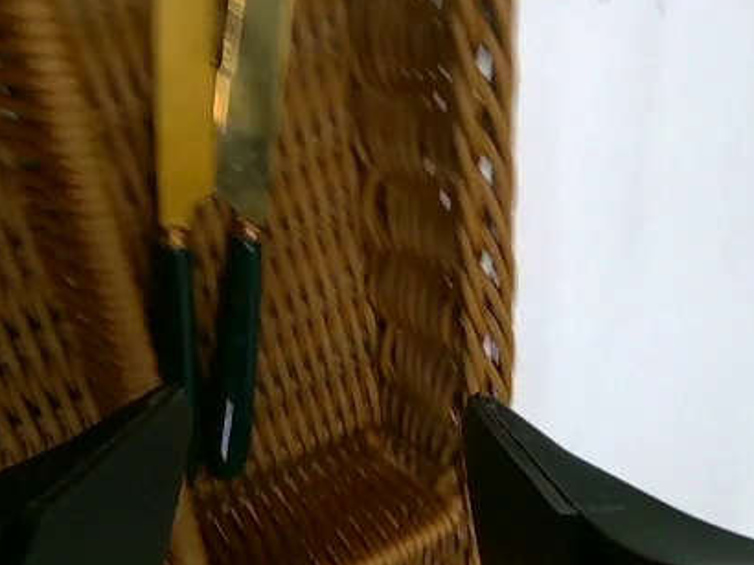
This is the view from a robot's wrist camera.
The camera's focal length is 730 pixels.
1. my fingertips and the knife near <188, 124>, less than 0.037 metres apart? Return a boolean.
false
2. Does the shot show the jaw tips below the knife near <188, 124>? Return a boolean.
true
